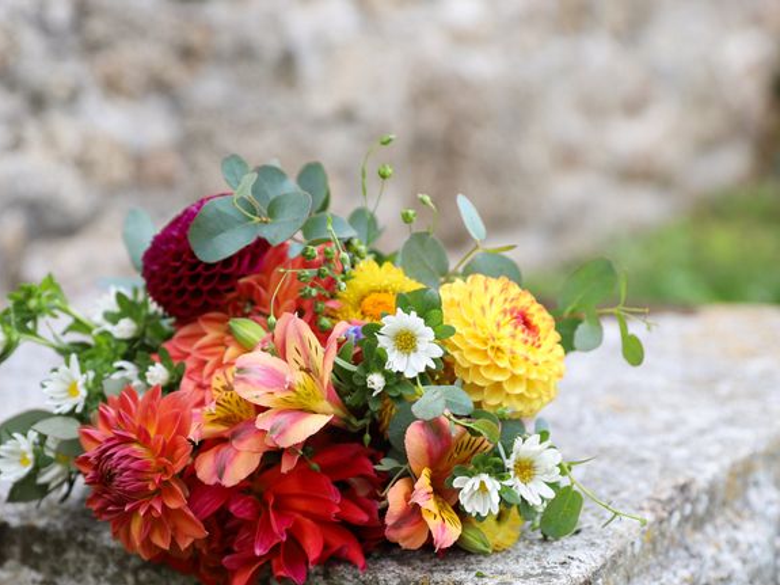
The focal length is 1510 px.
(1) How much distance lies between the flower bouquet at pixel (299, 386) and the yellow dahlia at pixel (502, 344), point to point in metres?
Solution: 0.098
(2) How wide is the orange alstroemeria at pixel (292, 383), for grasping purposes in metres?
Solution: 0.062
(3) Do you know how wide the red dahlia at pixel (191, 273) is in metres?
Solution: 0.061
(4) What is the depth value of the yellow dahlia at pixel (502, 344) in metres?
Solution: 0.712
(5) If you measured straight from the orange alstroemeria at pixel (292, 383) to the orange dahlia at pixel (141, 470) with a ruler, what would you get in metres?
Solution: 0.082
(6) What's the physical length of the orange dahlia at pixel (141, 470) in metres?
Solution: 0.082
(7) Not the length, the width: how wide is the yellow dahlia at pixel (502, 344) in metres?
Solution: 0.071
